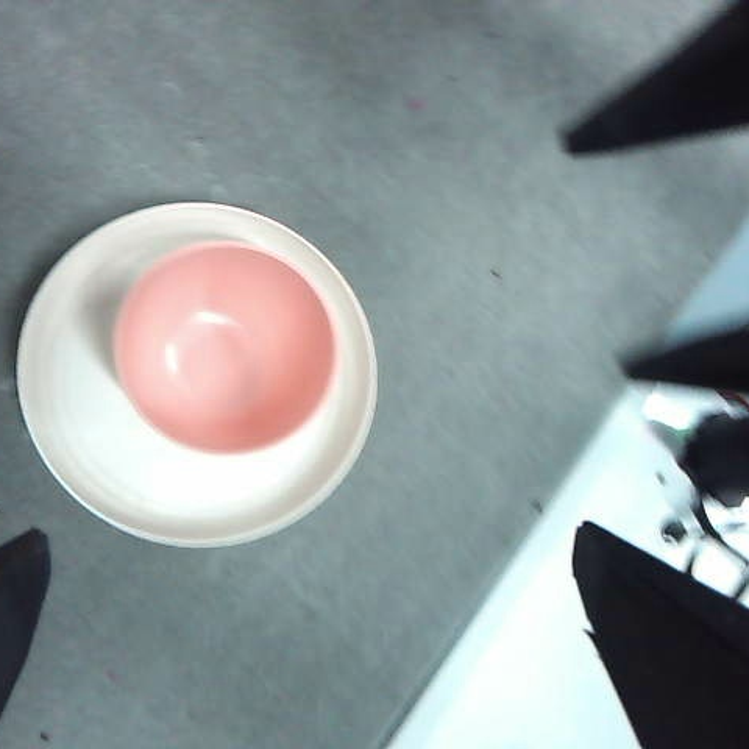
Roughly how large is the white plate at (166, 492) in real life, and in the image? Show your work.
Real size ≈ 20.6 cm
Opposite edges: (17, 374), (375, 374)
Size in pixels = 375 − 17 = 358 px
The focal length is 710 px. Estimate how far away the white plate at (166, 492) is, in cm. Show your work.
Depth = focal length × real size ÷ size in pixels = 710 × 20.6 ÷ 358 = 40.9 cm
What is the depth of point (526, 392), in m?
0.488
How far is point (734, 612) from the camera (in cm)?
8.9
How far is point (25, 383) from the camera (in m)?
0.386
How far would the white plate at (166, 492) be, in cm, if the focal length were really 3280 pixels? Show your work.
Depth = focal length × real size ÷ size in pixels = 3280 × 20.6 ÷ 358 = 188.7 cm
